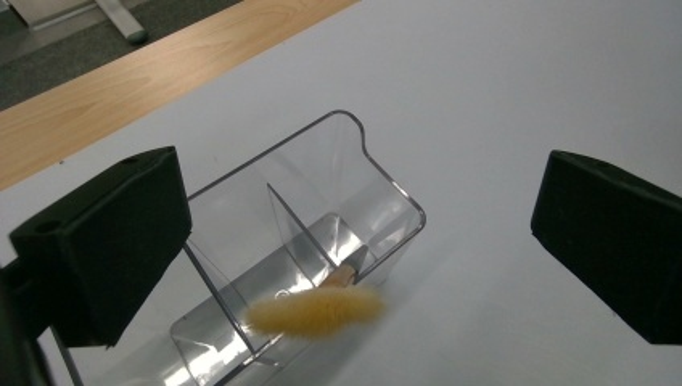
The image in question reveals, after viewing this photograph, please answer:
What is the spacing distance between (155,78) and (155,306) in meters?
0.217

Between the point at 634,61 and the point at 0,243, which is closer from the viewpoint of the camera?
the point at 0,243

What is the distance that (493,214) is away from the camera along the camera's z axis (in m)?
0.246

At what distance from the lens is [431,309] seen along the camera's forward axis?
213mm

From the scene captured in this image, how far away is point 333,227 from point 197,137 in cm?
12.8

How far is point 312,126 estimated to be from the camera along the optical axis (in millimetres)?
148

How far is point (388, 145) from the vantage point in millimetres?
270

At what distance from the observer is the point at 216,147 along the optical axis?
26.2 centimetres

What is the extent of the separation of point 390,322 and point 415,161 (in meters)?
0.119

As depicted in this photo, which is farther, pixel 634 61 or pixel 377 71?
pixel 634 61

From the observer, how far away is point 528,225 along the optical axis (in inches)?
9.58

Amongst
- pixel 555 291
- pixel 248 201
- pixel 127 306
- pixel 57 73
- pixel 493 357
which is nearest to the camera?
pixel 127 306

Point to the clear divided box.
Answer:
[322,242]

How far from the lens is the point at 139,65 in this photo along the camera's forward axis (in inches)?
12.83

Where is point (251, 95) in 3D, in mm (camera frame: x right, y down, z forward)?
(-74, -80, 287)

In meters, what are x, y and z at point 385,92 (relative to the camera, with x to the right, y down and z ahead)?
(0.037, -0.086, 0.296)

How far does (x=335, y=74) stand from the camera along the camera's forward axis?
0.303 m

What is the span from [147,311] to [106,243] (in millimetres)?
170
